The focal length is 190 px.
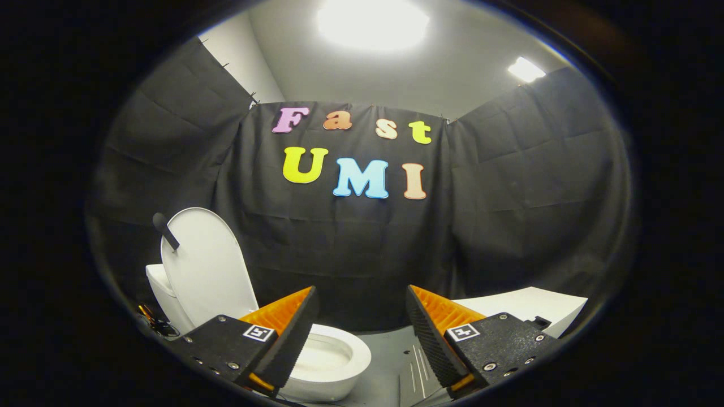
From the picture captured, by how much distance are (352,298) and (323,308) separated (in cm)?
21.2

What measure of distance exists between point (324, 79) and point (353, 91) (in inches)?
22.22

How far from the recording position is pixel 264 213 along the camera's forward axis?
113.1cm

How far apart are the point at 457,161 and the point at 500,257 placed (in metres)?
0.926

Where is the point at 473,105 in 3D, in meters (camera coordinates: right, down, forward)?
(1.684, -1.909, 2.080)

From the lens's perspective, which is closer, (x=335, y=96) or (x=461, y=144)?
(x=461, y=144)

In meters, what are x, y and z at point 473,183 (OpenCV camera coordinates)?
(0.737, -0.220, 1.121)

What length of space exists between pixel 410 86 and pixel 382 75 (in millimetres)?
473

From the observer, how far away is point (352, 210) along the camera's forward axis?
1.229 m

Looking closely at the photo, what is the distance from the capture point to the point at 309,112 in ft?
4.667

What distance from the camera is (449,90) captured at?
1997mm

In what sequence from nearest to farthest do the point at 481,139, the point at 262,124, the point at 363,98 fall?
the point at 481,139, the point at 262,124, the point at 363,98

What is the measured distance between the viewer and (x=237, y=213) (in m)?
1.072

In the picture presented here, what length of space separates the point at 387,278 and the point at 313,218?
26.42 inches

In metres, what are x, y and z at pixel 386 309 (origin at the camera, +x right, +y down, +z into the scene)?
(0.140, 0.793, 1.127)

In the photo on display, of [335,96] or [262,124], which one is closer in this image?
[262,124]

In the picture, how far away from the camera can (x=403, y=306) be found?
1.152m

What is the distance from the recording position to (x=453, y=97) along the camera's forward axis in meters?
2.095

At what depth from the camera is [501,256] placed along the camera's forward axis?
0.765 meters

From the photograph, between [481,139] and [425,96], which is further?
[425,96]

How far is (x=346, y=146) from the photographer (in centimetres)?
136.1

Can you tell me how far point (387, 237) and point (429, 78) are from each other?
2.640 m

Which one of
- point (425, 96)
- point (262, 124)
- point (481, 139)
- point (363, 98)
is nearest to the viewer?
point (481, 139)
